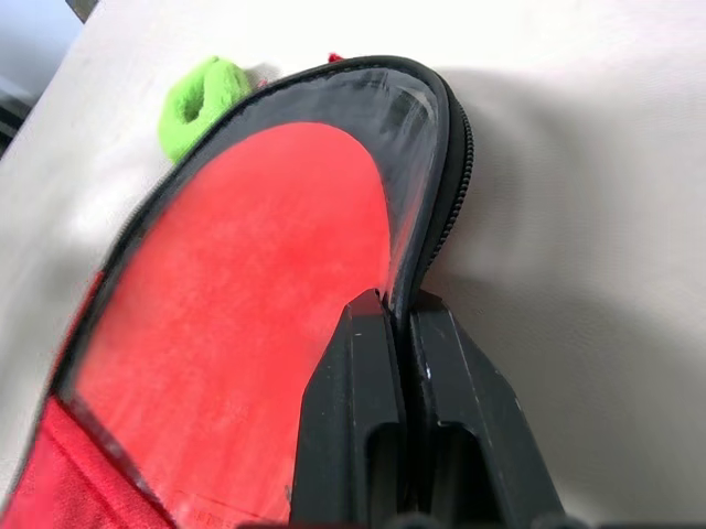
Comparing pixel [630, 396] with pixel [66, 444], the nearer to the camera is pixel [630, 396].
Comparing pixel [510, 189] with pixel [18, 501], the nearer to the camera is pixel [510, 189].
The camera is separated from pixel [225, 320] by 5.4 inches.
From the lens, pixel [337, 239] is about 4.8 inches away.
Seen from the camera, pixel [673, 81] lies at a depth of 4.4 inches.
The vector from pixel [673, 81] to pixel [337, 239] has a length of 3.8 inches.
